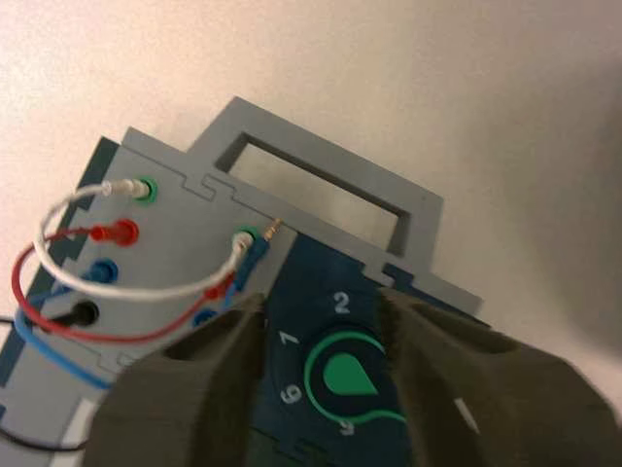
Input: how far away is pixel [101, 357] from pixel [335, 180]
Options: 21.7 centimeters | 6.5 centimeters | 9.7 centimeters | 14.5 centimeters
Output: 14.5 centimeters
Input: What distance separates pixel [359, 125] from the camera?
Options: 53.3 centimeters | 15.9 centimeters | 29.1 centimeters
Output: 29.1 centimeters
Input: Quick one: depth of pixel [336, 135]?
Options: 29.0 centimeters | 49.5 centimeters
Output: 29.0 centimeters
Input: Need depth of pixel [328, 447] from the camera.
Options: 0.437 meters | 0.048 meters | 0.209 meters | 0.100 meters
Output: 0.209 meters
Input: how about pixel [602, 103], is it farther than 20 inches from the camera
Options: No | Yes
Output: No
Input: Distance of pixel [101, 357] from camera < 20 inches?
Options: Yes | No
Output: Yes
